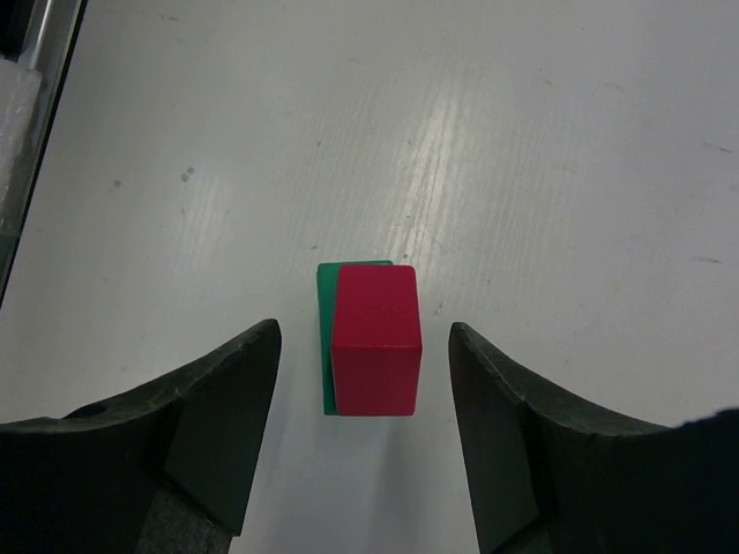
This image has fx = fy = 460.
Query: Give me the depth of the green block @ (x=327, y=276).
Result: Approximately 7.2 inches.
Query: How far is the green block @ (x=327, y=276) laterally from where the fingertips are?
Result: It's 0.6 inches left.
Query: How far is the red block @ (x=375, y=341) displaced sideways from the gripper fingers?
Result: Approximately 0.2 inches right.
